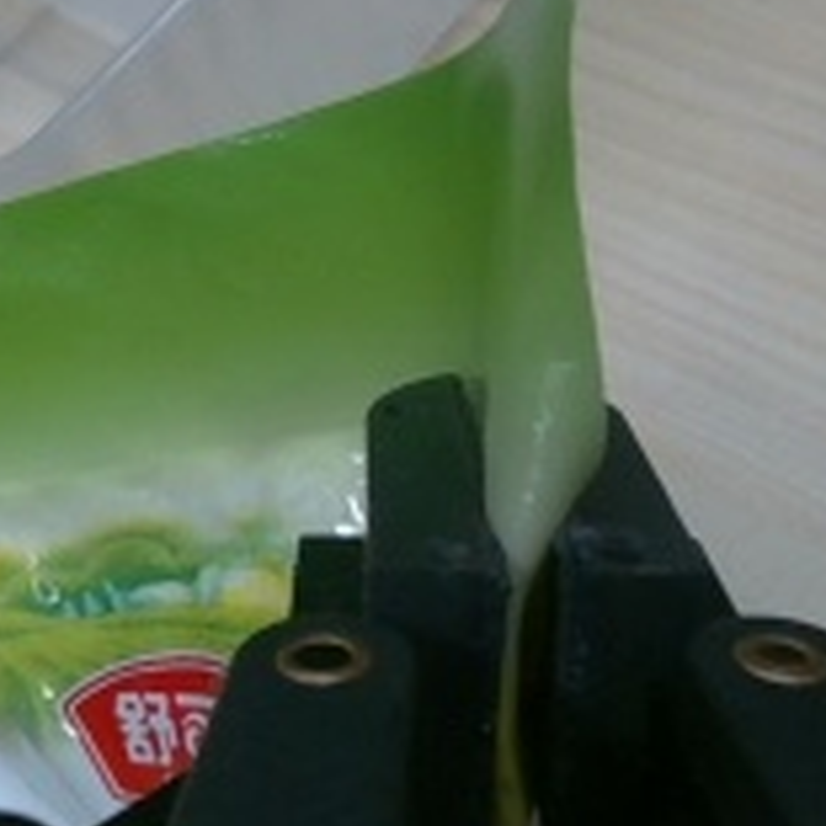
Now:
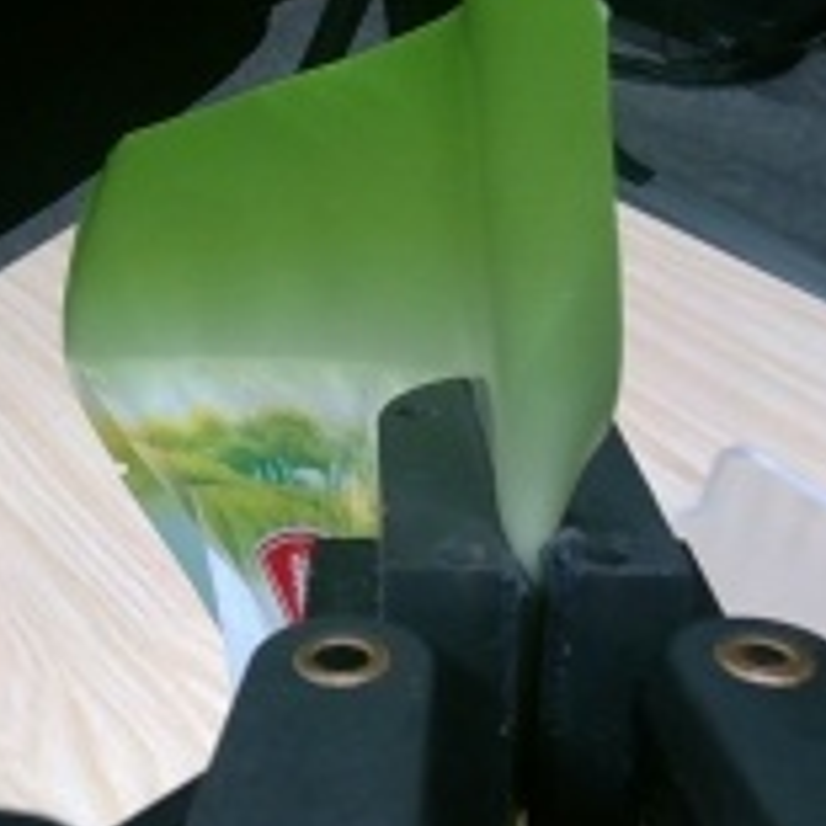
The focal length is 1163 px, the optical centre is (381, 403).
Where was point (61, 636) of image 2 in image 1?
out of view
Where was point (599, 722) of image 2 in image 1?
on the gripper
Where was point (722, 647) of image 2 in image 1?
on the gripper
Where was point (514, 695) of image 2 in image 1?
on the gripper
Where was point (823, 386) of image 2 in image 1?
out of view
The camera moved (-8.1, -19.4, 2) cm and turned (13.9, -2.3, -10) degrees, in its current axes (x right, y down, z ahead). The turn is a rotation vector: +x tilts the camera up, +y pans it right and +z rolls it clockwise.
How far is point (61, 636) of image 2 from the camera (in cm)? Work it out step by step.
Same point in image 1: out of view, so can't triangulate
Depth by eye ≈ 44.1 cm
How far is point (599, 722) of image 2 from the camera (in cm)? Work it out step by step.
Same point in image 1: it moves with the camera, so can't triangulate
Depth by eye ≈ 7.9 cm
